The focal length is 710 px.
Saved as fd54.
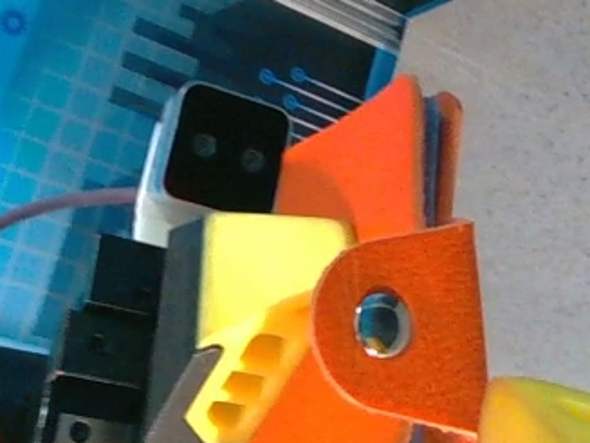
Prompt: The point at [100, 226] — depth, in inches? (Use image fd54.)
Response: 29.9 in

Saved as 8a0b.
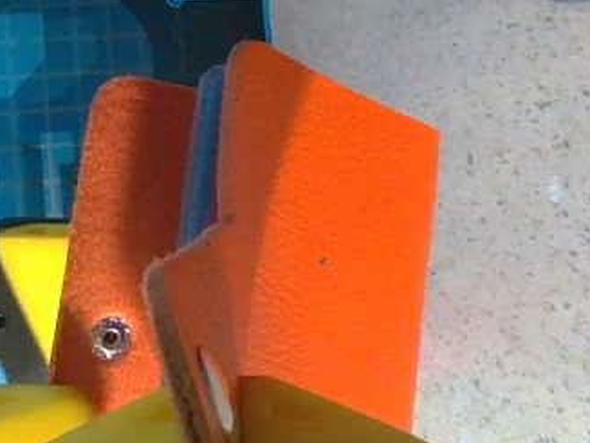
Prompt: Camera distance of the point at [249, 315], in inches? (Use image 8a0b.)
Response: 4.9 in

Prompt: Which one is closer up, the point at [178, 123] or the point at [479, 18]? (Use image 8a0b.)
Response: the point at [178, 123]

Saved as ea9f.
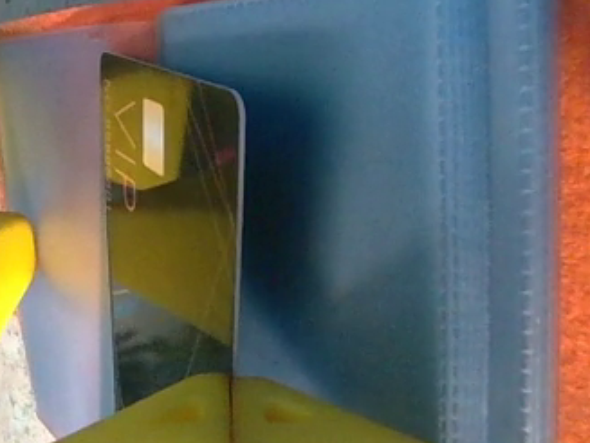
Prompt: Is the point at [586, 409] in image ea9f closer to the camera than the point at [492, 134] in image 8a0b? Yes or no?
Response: yes

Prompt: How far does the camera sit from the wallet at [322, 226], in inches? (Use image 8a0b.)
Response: 5.5 in

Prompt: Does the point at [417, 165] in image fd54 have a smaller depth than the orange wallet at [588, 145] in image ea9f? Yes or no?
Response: no

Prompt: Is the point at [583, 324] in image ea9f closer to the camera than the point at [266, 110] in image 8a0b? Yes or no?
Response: yes

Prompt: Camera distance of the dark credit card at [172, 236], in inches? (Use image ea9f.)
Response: 4.3 in

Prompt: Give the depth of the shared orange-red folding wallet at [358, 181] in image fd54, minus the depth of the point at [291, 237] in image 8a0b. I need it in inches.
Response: 0.9 in

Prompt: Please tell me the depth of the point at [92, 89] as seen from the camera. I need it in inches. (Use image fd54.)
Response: 29.8 in

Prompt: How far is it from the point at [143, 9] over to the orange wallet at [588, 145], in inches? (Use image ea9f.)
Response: 3.3 in

